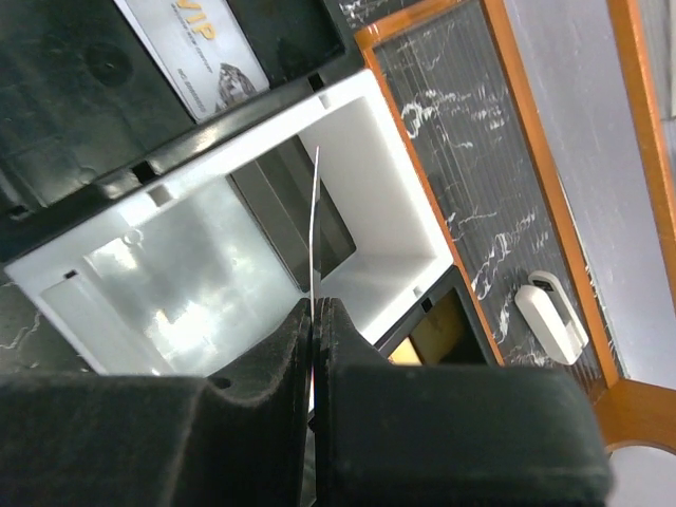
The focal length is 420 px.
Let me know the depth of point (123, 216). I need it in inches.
About 5.8 inches from the camera.
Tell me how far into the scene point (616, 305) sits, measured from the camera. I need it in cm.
Point (616, 305) sits about 55.6 centimeters away.
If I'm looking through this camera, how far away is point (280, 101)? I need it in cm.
Estimated at 18.3 centimeters.
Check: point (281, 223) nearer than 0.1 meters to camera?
no
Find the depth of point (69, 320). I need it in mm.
Around 172 millimeters.
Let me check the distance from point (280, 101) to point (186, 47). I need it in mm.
87 millimeters or so.
